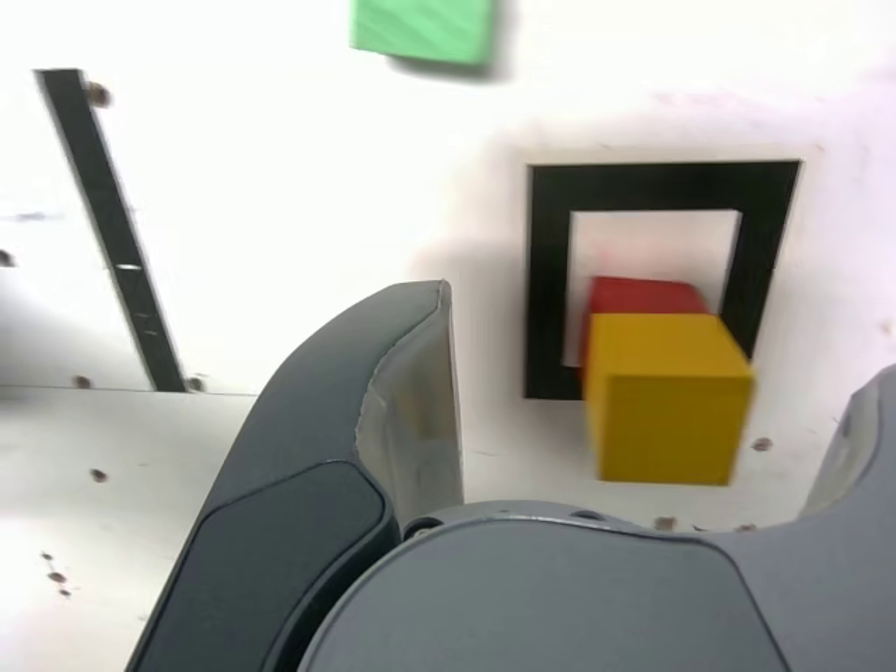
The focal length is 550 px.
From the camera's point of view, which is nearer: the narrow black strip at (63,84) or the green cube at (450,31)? The green cube
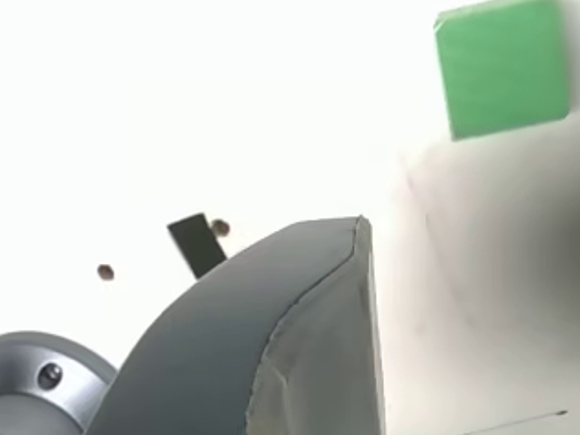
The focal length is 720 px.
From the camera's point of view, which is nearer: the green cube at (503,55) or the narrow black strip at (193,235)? The green cube
